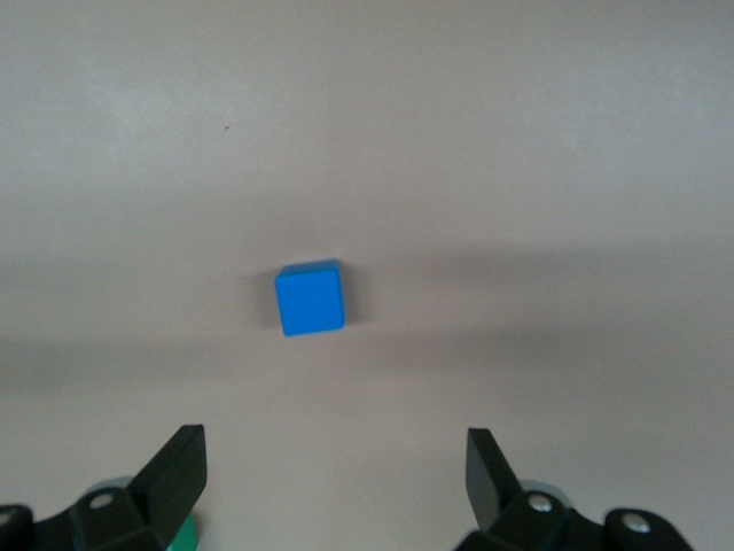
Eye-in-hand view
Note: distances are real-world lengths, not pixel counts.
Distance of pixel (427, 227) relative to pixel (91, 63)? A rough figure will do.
304 millimeters
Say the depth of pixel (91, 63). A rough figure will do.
351 millimeters
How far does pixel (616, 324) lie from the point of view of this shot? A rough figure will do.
418 millimeters
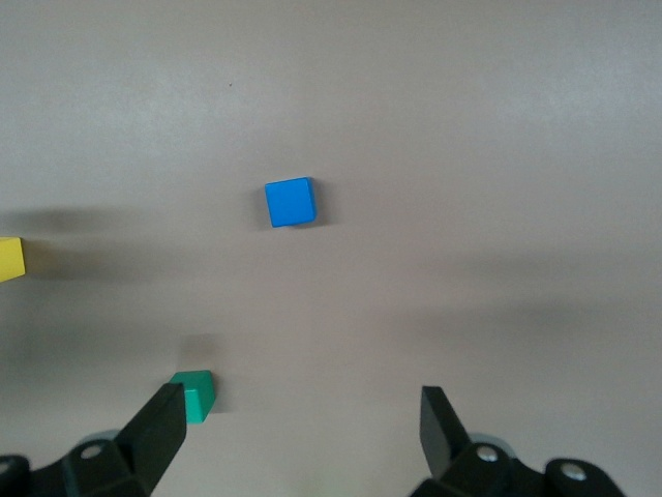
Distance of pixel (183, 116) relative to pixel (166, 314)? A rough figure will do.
256 millimeters
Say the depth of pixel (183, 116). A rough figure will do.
480 millimeters
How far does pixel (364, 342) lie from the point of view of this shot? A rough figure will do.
532 millimeters
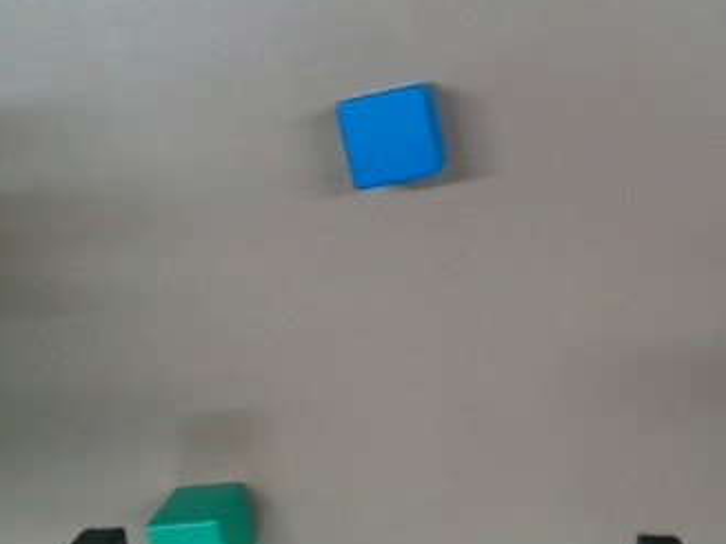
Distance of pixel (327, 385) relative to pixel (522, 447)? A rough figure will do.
133 millimeters
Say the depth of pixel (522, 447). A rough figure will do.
555 millimeters
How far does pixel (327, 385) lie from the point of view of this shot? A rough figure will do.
568 millimeters
